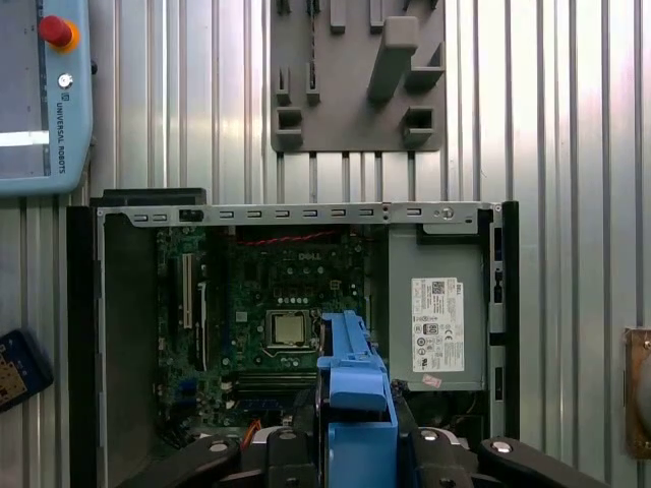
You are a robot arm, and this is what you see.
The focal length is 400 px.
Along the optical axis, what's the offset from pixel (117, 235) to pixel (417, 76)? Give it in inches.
~4.0 in.
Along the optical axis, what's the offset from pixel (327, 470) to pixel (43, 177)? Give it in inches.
~13.0 in.
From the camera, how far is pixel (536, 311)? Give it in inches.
~19.0 in.
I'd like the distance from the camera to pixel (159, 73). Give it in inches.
~19.1 in.
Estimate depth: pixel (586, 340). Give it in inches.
~19.1 in.
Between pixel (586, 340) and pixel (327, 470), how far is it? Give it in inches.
~19.1 in.
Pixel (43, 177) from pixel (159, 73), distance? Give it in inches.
~7.1 in.
